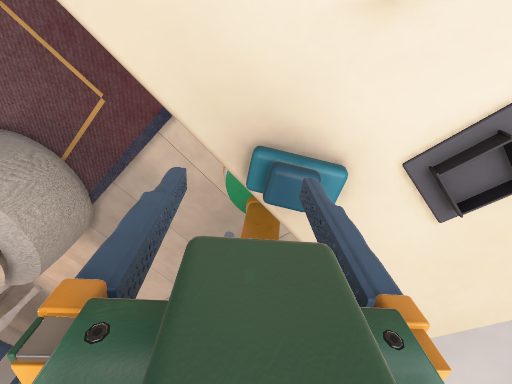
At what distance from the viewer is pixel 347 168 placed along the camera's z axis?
278mm

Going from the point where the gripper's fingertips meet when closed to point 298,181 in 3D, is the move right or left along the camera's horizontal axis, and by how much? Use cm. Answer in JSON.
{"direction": "right", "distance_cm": 5.1}

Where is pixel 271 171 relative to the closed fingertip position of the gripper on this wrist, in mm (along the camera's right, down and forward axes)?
(24, -15, 76)

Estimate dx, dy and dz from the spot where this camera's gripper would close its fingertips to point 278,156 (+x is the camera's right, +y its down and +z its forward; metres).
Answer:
(0.032, -0.033, 0.089)

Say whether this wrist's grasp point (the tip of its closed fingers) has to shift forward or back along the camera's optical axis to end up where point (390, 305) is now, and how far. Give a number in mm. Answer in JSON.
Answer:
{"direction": "back", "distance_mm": 92}

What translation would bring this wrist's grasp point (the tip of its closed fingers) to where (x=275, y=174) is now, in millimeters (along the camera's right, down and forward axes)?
(27, -12, 74)

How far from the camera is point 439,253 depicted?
1.086 feet

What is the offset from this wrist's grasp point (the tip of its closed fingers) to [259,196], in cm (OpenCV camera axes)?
(1.2, 1.2, 14.7)

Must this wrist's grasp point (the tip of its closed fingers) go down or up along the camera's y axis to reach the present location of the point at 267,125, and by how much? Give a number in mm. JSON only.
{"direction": "up", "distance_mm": 67}

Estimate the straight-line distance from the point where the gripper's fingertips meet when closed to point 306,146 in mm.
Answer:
128

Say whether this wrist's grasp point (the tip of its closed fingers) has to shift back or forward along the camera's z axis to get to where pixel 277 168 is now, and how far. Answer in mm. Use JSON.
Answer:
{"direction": "forward", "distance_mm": 73}

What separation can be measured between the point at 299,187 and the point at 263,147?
0.061m

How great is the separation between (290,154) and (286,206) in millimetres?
58

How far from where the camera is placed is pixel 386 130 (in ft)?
0.818

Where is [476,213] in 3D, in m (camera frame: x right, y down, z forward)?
(0.269, 0.026, 0.290)

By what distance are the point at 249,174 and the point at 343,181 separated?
0.105 meters

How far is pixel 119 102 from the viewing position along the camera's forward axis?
3.475 ft

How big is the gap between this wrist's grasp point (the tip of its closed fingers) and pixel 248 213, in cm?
78.1

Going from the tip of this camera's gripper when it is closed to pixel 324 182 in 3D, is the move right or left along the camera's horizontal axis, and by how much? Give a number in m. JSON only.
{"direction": "right", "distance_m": 0.084}

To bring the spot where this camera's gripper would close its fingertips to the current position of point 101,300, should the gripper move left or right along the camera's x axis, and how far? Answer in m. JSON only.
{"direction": "left", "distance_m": 0.030}
